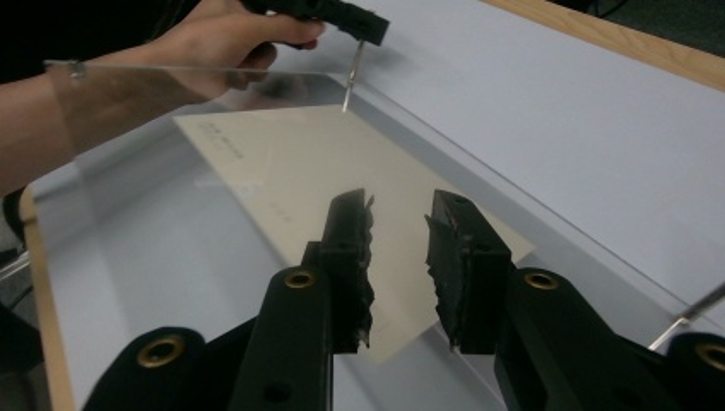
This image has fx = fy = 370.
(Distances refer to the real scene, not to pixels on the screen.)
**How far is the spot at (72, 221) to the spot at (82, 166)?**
0.07 m

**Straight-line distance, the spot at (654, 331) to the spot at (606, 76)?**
0.22 m

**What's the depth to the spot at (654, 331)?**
0.20 m

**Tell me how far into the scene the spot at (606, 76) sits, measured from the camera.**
0.32 m

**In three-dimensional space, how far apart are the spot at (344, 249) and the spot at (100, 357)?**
0.26 m

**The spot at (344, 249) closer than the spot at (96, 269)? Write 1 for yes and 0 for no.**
1

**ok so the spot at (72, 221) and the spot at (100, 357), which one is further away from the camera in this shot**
the spot at (72, 221)

